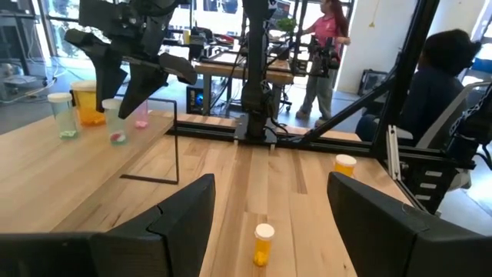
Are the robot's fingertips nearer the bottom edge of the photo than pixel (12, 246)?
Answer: No
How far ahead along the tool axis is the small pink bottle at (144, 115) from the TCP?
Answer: 0.311 m
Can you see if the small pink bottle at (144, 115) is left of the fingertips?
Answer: Yes
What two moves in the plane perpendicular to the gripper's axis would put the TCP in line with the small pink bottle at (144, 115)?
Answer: Left by 0.187 m / down by 0.048 m
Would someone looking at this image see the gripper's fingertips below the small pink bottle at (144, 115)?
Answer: Yes
